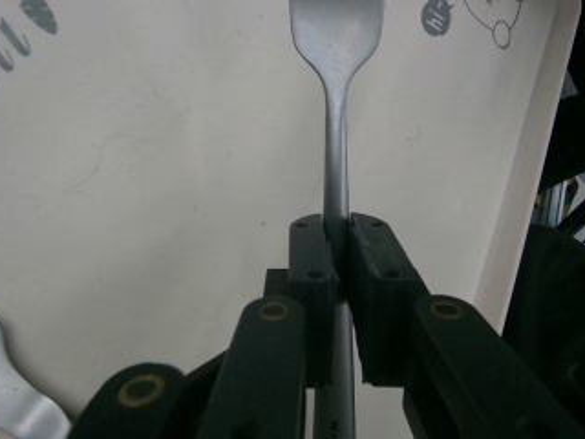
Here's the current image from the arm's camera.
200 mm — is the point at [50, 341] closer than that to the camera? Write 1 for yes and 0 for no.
1

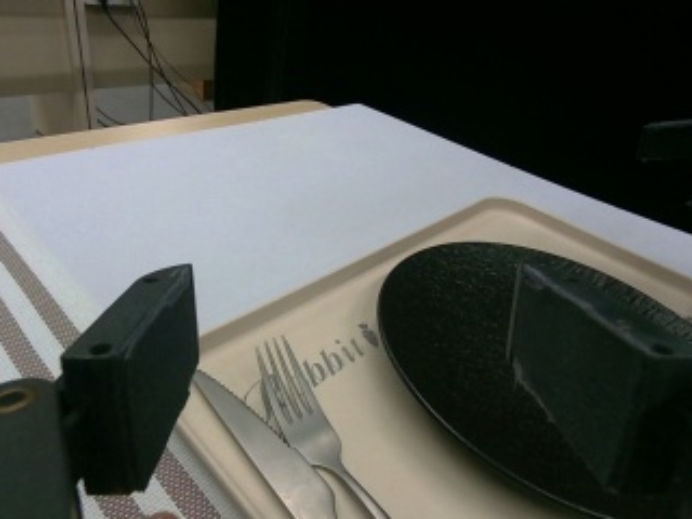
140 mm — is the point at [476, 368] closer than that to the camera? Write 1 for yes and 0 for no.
0

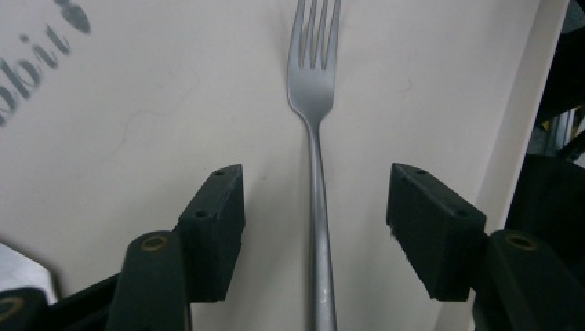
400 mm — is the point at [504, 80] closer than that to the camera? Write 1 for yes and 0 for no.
1

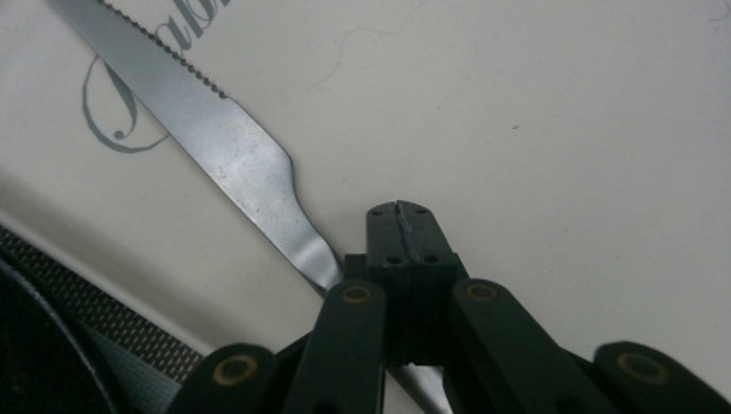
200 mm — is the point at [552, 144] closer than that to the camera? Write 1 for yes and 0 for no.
1

